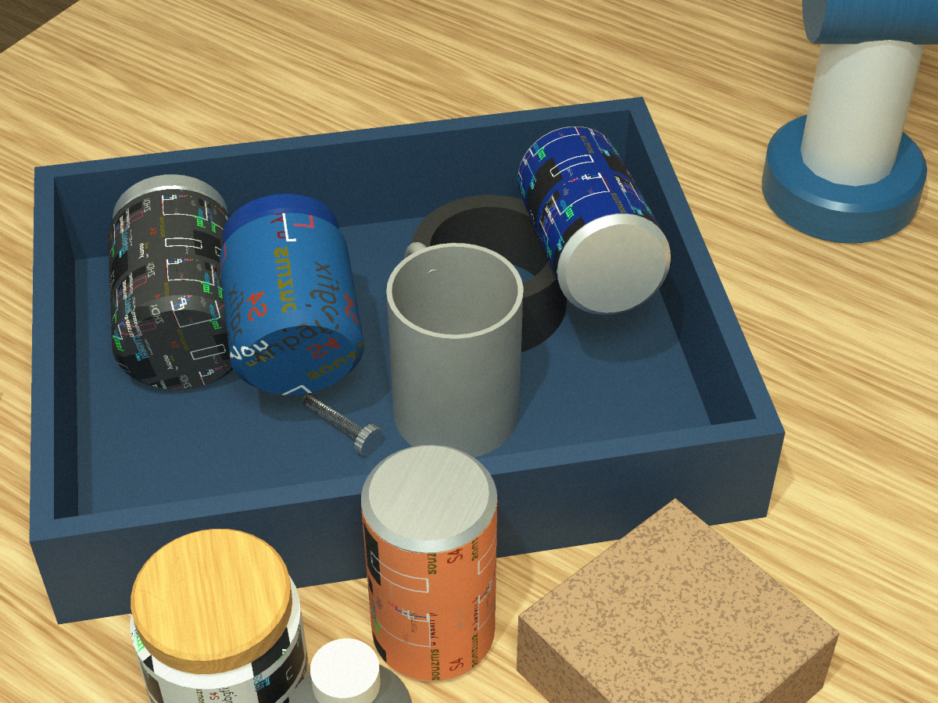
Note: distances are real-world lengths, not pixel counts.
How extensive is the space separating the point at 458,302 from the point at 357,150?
0.491 feet

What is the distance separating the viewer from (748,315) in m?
1.004

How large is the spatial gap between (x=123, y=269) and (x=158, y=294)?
0.146 ft

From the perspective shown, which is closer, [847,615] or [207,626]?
[207,626]

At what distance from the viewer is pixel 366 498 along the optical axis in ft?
2.459

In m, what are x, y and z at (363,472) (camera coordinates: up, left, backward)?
(-0.071, 0.062, -0.912)

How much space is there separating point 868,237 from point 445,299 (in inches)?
12.19

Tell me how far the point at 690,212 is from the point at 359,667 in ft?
1.326

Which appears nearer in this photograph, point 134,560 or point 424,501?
point 424,501

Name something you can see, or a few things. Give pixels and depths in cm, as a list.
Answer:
- box [673, 625]: 77.9 cm

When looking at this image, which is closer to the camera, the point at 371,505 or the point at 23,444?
the point at 371,505

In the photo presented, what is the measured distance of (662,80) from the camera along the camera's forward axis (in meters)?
1.176

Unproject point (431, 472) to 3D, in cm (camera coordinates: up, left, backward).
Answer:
(-5.9, 1.8, -75.8)

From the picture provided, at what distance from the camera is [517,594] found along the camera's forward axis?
2.807 ft

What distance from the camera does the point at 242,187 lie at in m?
1.018

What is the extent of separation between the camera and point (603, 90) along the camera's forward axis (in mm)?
1168

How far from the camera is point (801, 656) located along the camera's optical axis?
766 mm

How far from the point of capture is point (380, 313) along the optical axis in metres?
1.002
